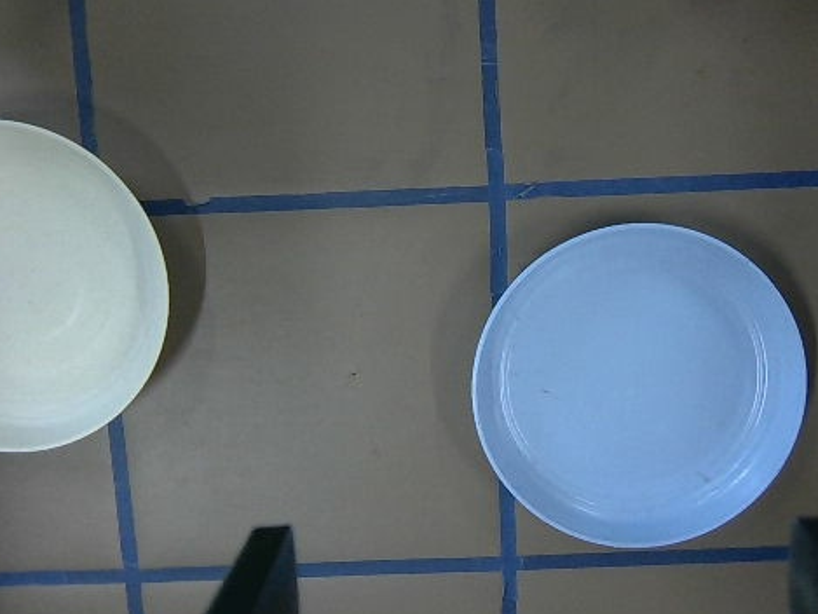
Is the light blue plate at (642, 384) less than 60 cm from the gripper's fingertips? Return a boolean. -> True
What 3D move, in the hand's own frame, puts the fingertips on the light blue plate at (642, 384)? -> Right 8.8 cm, down 6.4 cm, forward 33.4 cm
